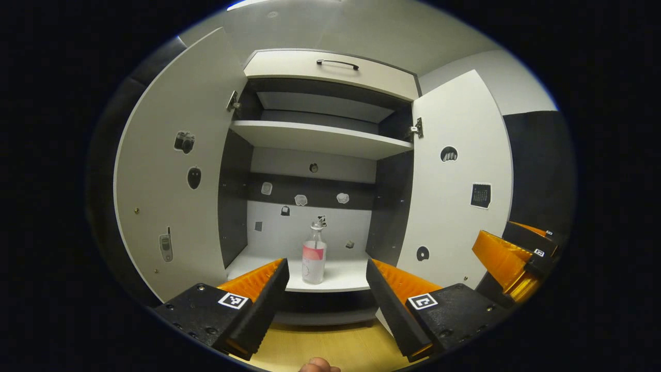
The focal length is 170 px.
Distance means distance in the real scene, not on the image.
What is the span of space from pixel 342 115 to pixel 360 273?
0.634 meters

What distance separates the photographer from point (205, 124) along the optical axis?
20.2 cm

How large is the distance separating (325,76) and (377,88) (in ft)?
0.453

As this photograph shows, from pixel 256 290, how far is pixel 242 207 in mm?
498

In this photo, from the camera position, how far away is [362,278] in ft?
1.316

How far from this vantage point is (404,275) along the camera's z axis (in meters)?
0.105

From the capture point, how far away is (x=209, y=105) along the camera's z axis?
191 millimetres

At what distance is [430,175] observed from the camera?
0.993 ft

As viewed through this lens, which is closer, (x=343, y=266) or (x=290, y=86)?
(x=290, y=86)

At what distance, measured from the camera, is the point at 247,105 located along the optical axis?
37.6cm

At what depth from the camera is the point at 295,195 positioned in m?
0.594

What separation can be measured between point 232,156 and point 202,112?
215 millimetres

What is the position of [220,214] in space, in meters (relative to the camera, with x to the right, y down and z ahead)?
(-0.270, 0.070, 0.335)

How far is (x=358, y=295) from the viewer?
49.1 centimetres

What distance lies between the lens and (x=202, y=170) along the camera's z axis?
222 mm

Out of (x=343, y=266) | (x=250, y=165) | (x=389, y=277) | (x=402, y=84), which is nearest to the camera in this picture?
(x=389, y=277)

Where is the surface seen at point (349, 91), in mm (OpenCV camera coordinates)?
(51, -303, 379)

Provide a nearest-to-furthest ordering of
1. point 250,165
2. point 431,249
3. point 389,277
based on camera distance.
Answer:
point 389,277 → point 431,249 → point 250,165

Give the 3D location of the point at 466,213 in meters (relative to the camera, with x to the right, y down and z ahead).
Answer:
(0.220, 0.045, 0.198)

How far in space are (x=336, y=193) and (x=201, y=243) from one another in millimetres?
479

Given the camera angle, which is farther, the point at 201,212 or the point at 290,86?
the point at 290,86

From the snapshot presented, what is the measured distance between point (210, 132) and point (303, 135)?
0.232m

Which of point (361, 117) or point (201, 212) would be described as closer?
point (201, 212)
